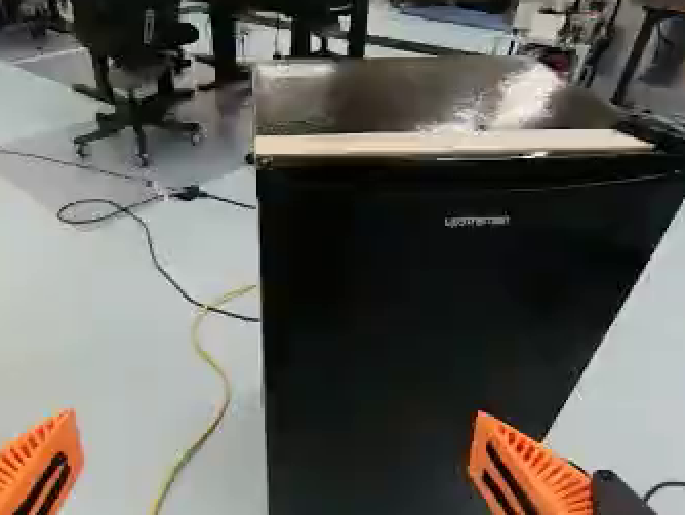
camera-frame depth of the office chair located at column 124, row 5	1.92m
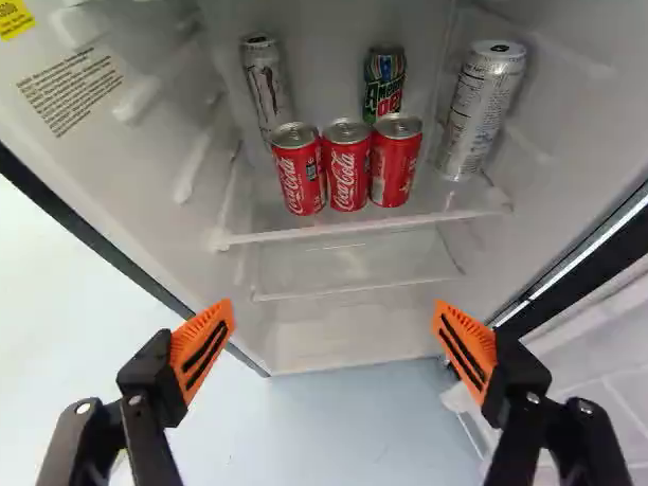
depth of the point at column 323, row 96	0.46m
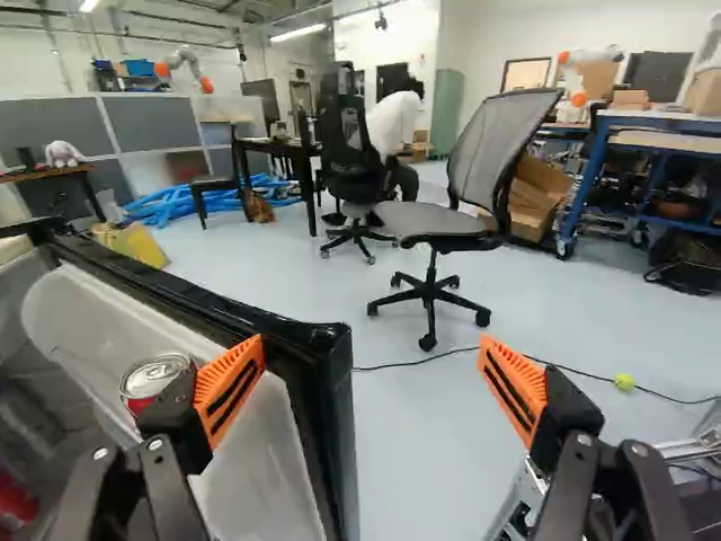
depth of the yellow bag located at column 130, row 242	1.78m
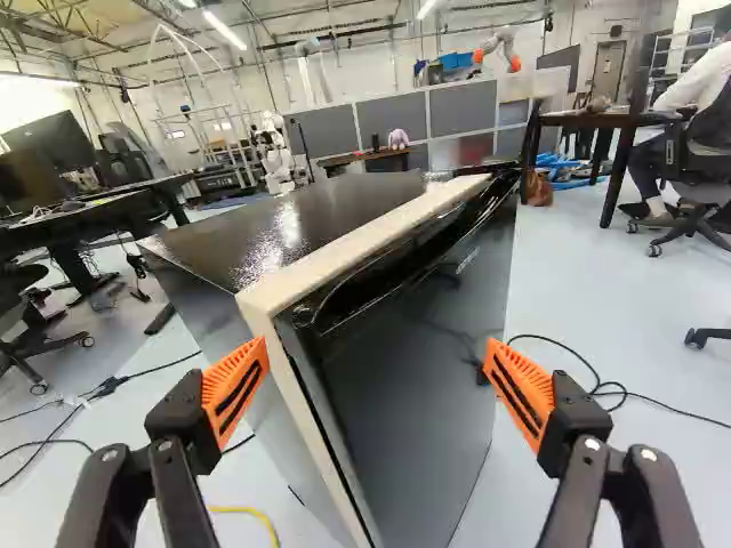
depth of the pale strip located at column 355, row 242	0.26m
